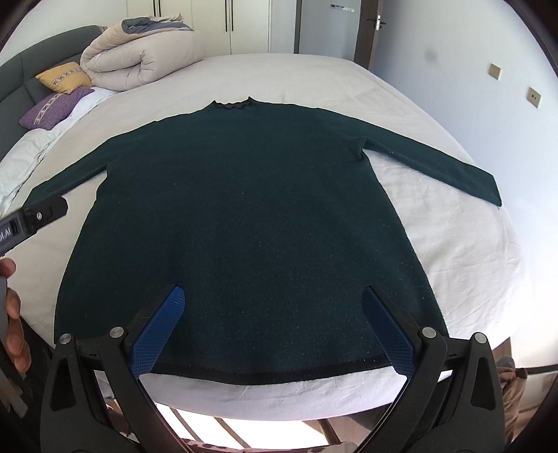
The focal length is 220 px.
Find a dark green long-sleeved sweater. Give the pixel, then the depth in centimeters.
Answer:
(244, 216), 29.2 centimeters

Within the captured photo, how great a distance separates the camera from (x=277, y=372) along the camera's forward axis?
0.17m

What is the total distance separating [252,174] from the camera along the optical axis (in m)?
0.35

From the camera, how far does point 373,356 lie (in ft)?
0.56

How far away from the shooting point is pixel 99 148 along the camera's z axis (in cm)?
44.2

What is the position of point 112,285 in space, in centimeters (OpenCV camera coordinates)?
(-21.2, 8.1, 21.4)

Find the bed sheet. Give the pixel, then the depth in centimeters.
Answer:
(453, 244), 25.9 centimeters

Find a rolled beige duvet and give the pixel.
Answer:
[139, 52]

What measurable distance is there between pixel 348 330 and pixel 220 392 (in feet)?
0.47

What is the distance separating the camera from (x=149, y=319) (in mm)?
75

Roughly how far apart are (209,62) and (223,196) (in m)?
1.27

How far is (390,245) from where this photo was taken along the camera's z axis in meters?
0.26

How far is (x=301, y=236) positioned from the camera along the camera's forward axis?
0.27 m

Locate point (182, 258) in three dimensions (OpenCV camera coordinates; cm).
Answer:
(-11.2, 4.3, 24.3)

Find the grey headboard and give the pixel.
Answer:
(21,77)

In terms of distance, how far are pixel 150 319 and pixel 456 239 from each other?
1.319ft

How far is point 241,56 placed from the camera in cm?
112.5

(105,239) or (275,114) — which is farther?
(275,114)

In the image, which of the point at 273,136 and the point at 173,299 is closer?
the point at 173,299

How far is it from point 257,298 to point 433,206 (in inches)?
13.21

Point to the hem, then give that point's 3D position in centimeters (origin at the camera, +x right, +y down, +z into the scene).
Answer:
(272, 375), at (-0.3, 14.1, 16.3)
